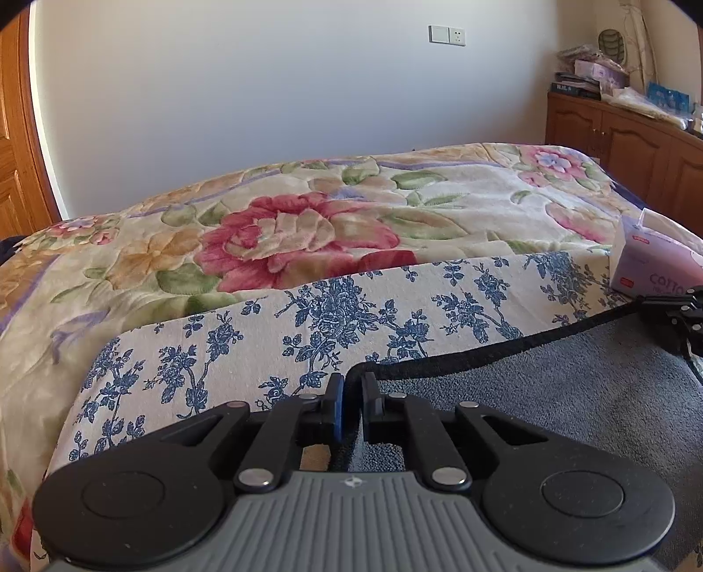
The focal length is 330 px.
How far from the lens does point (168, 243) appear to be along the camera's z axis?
42.4 cm

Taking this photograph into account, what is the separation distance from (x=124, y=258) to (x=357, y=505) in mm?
498

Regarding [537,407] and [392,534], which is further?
[537,407]

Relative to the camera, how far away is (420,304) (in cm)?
25.2

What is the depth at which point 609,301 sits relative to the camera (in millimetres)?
239

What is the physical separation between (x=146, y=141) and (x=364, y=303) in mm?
1390

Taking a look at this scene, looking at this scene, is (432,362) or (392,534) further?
(432,362)

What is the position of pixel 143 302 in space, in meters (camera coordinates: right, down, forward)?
(-0.225, -0.002, 0.297)

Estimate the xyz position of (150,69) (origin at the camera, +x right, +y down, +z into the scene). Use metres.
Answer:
(-0.831, -0.957, 0.870)

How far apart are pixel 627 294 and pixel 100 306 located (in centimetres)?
58.3

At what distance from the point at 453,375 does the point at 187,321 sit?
0.696 feet

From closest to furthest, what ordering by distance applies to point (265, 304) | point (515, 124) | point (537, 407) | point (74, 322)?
point (537, 407), point (265, 304), point (74, 322), point (515, 124)

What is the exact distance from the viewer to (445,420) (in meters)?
0.09

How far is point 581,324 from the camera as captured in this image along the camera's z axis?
0.21 m

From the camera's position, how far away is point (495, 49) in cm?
104.9

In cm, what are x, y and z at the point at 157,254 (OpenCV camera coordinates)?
(-27.8, -7.1, 39.9)

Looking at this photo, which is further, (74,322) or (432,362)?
(74,322)

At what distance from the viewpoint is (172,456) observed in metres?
0.06

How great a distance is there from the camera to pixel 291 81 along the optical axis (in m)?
1.06

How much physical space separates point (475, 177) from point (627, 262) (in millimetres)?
369

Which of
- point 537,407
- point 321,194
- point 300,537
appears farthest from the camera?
point 321,194

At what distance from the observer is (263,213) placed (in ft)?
1.52

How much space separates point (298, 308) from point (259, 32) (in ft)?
4.22
